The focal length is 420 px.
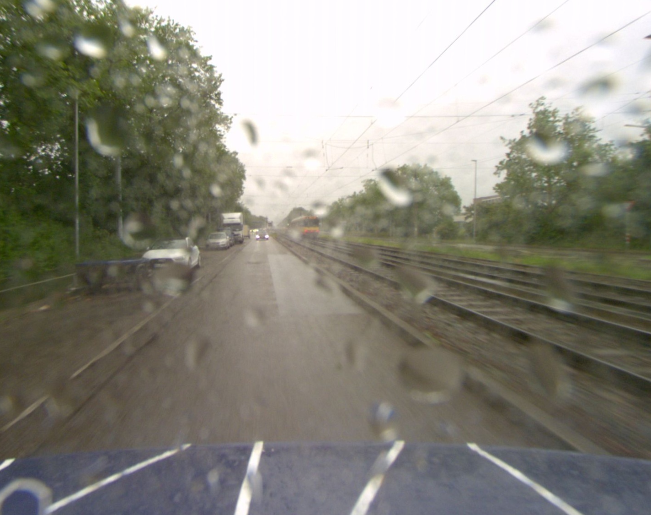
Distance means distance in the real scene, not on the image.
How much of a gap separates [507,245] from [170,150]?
35777 millimetres

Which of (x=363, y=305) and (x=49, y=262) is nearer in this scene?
(x=363, y=305)

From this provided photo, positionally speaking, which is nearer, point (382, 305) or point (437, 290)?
point (382, 305)

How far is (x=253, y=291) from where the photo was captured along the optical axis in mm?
11196

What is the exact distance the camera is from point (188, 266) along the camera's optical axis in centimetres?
1450

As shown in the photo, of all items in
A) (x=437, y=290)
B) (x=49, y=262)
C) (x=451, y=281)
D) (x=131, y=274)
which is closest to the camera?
(x=131, y=274)

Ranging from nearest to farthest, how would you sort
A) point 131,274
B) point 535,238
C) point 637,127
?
1. point 131,274
2. point 637,127
3. point 535,238

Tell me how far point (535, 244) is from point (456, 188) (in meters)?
41.9

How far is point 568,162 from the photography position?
130ft

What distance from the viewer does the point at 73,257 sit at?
17.0 metres

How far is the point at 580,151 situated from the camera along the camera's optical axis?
36.7 m

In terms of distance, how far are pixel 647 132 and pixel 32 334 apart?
125 feet

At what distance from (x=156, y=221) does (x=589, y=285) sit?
28.5 m

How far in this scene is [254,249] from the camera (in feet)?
109

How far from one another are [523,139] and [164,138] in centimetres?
3490

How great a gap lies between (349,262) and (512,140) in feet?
106

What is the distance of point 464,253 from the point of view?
70.5 ft

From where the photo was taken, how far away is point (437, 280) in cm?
1361

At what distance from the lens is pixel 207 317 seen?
7893mm

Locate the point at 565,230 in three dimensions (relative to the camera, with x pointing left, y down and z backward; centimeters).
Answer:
(-2096, -259, -4153)

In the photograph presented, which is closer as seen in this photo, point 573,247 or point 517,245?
point 573,247

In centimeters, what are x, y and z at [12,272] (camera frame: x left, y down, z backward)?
(1040, 51, -1229)

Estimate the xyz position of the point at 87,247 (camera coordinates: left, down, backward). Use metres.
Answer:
(11.98, -0.45, -19.08)
